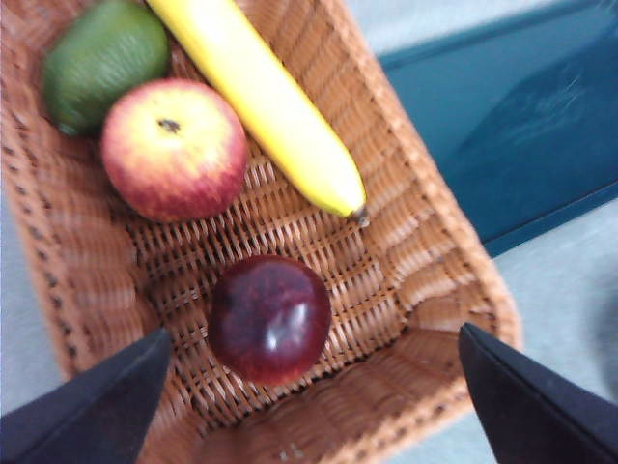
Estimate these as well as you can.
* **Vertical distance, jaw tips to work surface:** 139 mm.
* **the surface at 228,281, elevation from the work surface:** 62 mm.
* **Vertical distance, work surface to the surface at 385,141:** 53 mm.
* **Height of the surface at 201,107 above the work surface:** 76 mm.
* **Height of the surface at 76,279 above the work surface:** 56 mm.
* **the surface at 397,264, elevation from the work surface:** 22 mm.
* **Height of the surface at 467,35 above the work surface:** 0 mm.
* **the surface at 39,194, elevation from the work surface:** 59 mm.
